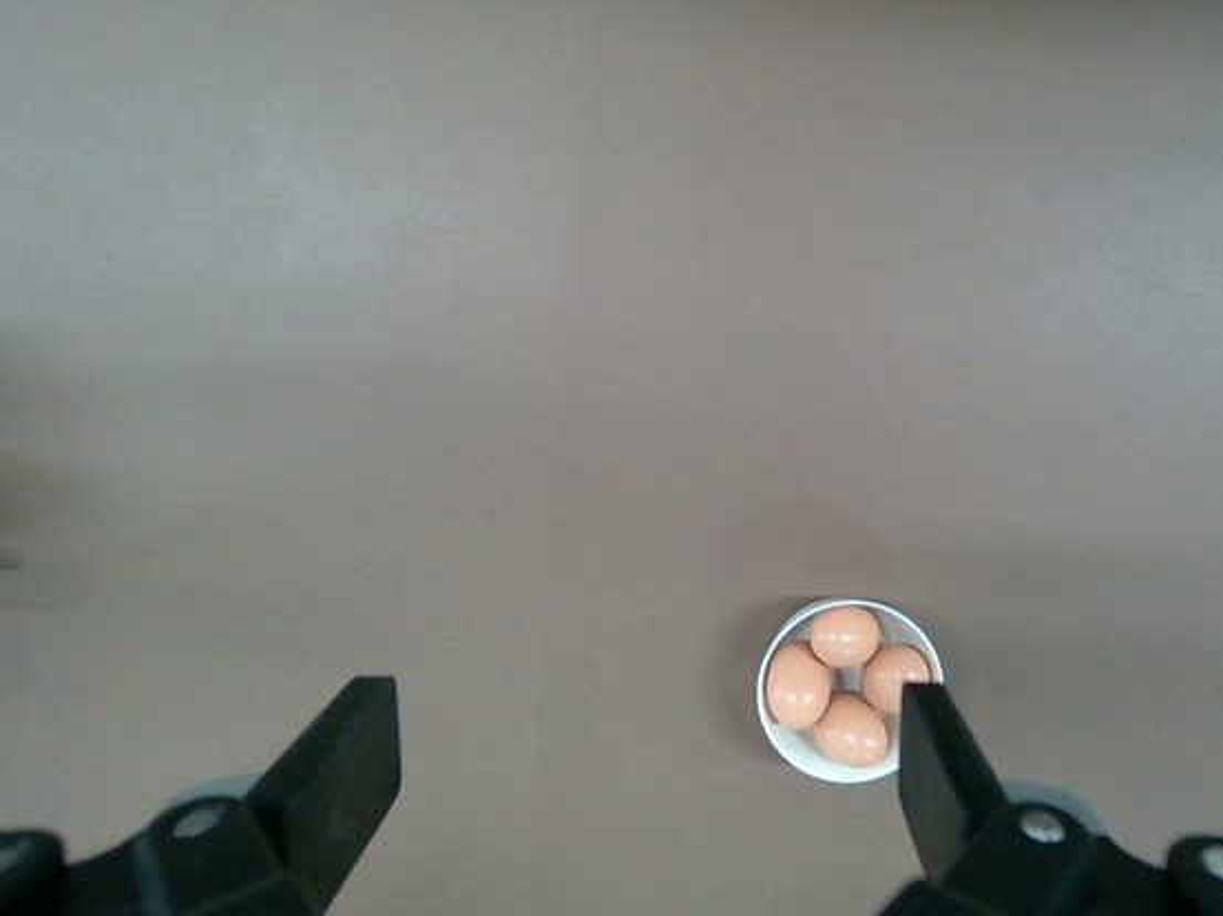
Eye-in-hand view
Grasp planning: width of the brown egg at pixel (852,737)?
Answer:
Roughly 4.2 centimeters.
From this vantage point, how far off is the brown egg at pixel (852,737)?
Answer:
Roughly 52.2 centimeters.
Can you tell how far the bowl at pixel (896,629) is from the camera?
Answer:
Roughly 56.2 centimeters.
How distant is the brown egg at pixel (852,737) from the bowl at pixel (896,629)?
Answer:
Roughly 7.7 centimeters.
